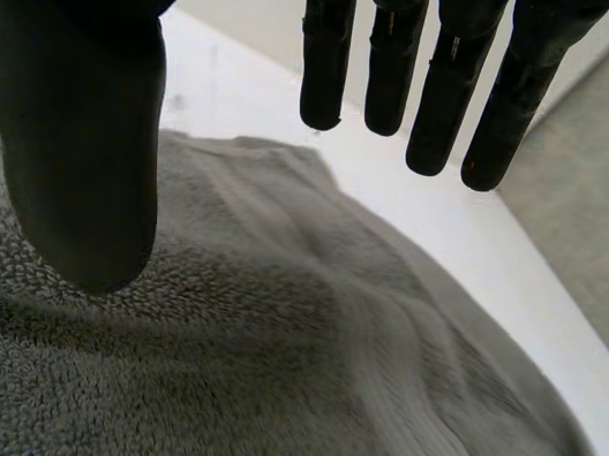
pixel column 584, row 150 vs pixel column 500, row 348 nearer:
pixel column 500, row 348
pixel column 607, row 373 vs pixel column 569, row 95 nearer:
pixel column 607, row 373
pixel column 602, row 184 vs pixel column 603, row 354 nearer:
pixel column 603, row 354
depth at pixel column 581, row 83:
72.7 centimetres
